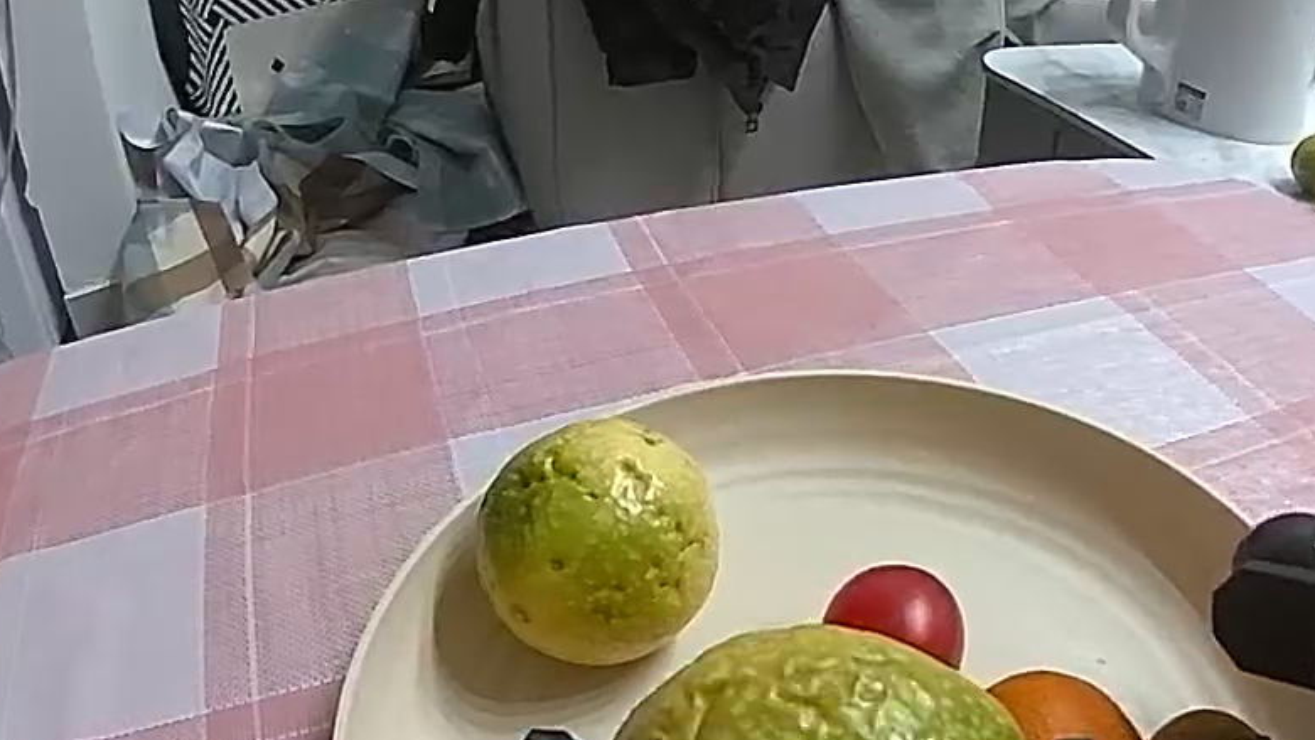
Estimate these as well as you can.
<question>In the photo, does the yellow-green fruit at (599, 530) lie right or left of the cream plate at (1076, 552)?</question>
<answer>left</answer>
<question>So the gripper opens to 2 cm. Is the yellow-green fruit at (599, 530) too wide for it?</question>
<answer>yes</answer>
